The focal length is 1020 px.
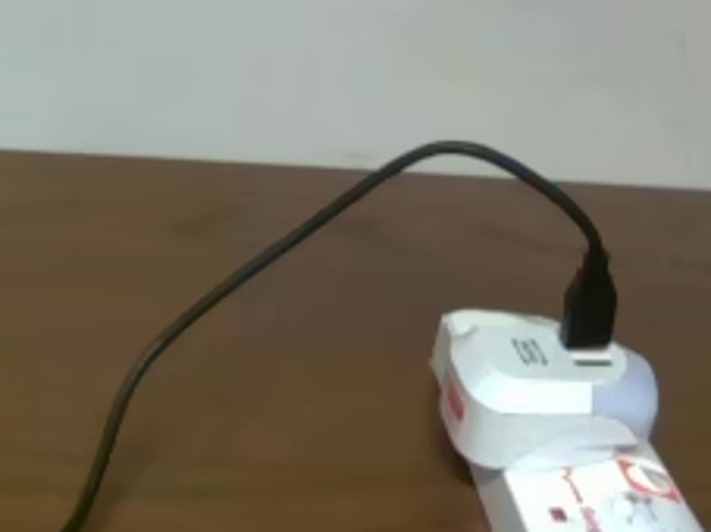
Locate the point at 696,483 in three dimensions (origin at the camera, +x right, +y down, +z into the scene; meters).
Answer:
(0.128, 0.084, 0.403)

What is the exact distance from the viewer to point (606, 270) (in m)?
0.352

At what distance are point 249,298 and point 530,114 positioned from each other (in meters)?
0.247

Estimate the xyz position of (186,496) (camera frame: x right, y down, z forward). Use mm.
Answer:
(-60, 81, 349)

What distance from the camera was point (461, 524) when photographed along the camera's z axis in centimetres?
35.5

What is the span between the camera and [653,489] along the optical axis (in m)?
0.343

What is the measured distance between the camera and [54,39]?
1.864ft

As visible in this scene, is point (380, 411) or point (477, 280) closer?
point (380, 411)

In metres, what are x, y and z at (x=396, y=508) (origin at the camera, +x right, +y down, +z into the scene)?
(0.013, 0.085, 0.357)

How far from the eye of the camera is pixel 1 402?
0.380m

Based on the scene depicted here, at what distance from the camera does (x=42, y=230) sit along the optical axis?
20.05 inches

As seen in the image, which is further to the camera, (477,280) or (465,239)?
(465,239)

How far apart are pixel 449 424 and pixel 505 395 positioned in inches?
1.19

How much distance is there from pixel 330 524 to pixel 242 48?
327 mm

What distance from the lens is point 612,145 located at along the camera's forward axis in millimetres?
652

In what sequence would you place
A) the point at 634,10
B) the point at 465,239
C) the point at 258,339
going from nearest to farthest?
1. the point at 258,339
2. the point at 465,239
3. the point at 634,10

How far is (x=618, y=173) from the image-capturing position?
66.3 centimetres

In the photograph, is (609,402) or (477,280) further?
(477,280)

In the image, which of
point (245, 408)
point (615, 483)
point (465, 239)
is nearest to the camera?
point (615, 483)

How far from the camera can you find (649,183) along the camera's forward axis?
2.194ft

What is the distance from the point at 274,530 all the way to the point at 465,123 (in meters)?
0.352

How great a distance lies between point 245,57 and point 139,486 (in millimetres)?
312

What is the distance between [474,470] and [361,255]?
17.6 cm
